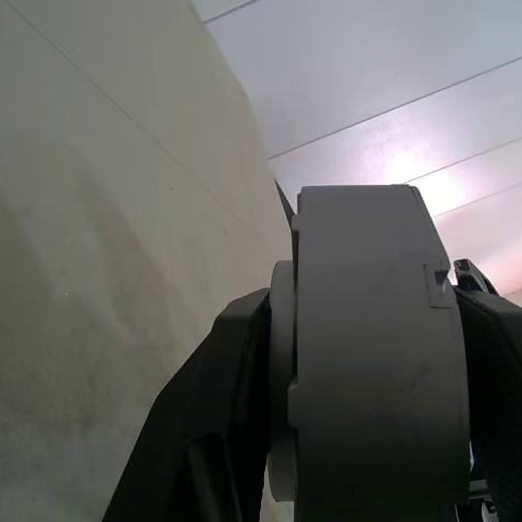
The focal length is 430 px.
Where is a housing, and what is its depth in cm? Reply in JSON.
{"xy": [369, 360], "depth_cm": 7.3}
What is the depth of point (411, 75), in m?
0.845
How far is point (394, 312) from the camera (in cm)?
7.7
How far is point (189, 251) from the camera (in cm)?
27.3
